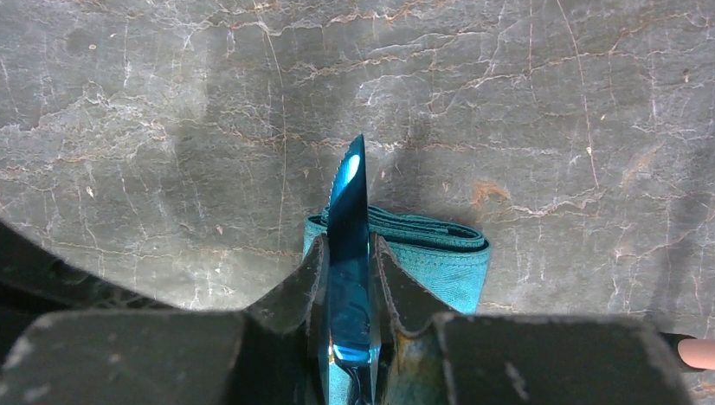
[request] Check whether the distance from the camera to the blue utensil at (348, 201) exceeds 7 cm. Yes or no?
[reply] yes
[request] The surface at (446, 164) is how far from the camera, in cm? Just the number.
[reply] 19.1
[request] What depth would a depth sensor at the camera report for the surface at (54, 210), in cm? Just the number.
[reply] 20.4
[request] How far are the surface at (132, 119) and the blue utensil at (348, 201) from each other, in cm? Just the number.
[reply] 13.4
[request] Calculate the distance from the surface at (59, 12) to the surface at (310, 233). Give it in cm. Just the number.
[reply] 16.1
[request] Can you measure the surface at (54, 210) to the surface at (505, 299), in cm? Just the number.
[reply] 25.4
[request] Estimate depth: the surface at (132, 119). Give it in cm. Just the number.
[reply] 19.0
[request] The surface at (59, 12) is how far from the camera, in cm? Just the number.
[reply] 17.9
